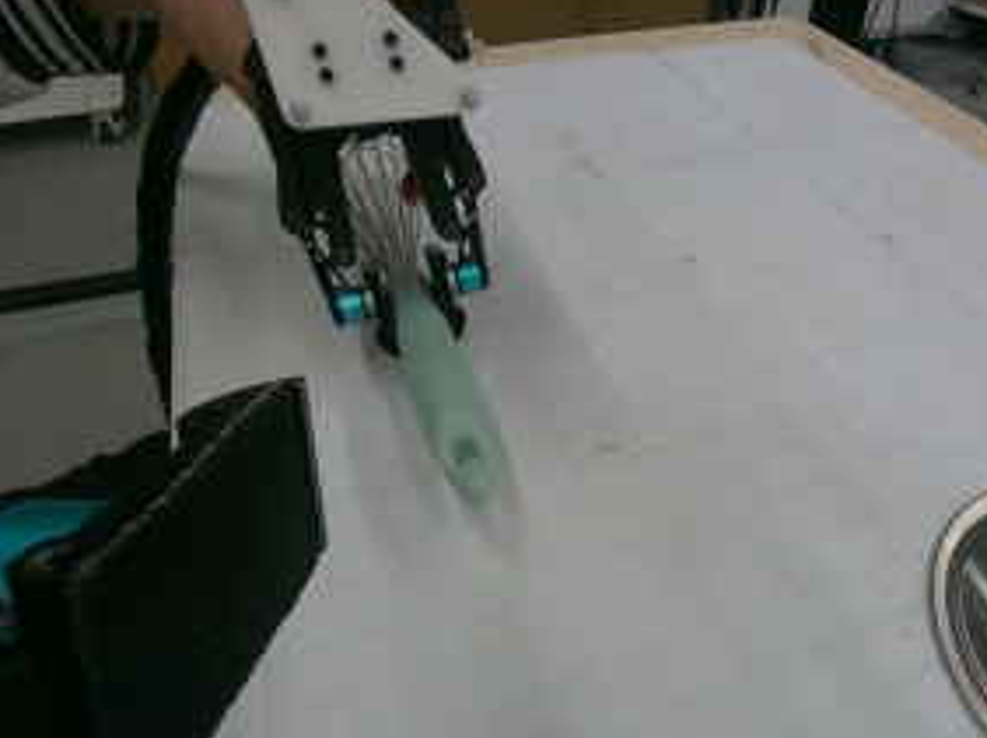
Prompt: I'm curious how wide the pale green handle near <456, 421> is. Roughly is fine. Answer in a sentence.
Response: The physical width of the pale green handle near <456, 421> comes out to 2 centimeters.

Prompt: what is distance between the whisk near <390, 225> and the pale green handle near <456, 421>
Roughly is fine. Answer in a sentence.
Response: The actual distance between the whisk near <390, 225> and the pale green handle near <456, 421> is close to 19 centimeters.

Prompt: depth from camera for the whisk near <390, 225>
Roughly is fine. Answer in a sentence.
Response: In this image, the depth of the whisk near <390, 225> is roughly 42 centimeters.

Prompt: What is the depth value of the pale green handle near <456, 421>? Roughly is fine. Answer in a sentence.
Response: In camera coordinates, the pale green handle near <456, 421> has a depth of 27 centimeters.

